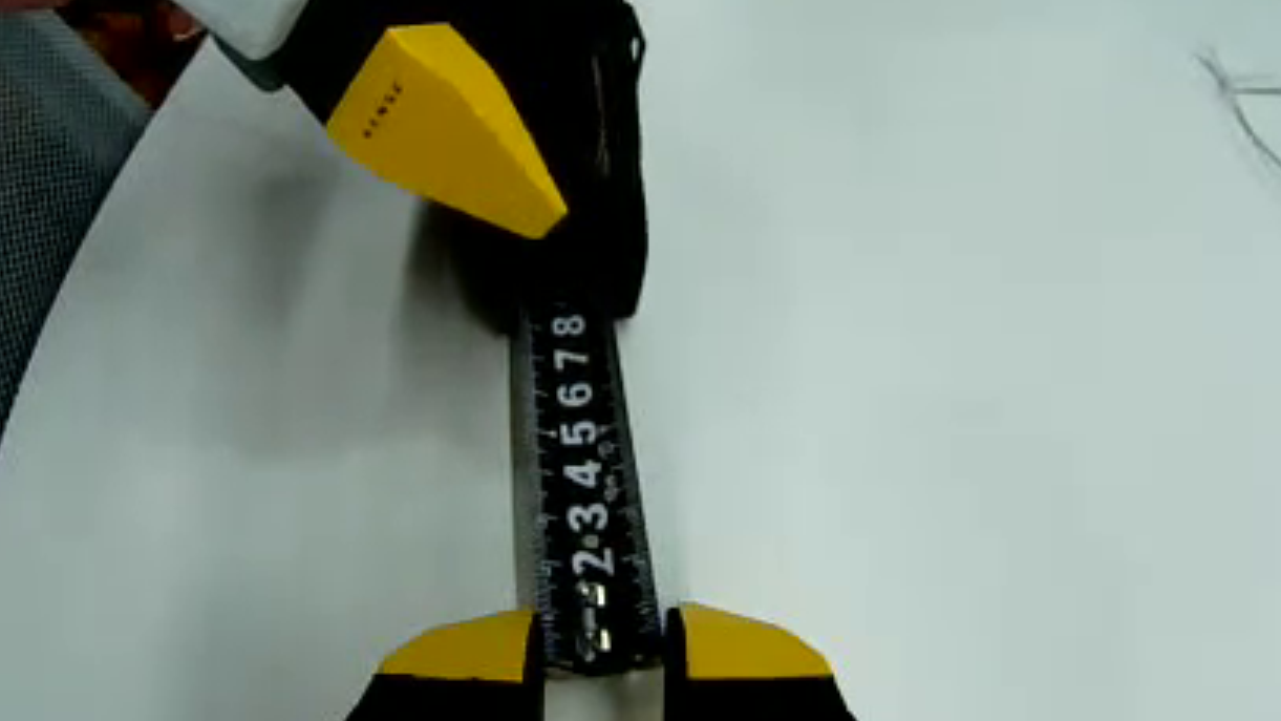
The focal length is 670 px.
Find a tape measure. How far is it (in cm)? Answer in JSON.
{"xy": [586, 565], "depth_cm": 11.5}
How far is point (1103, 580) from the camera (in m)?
0.12
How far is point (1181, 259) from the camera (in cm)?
18.4
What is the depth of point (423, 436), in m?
0.16
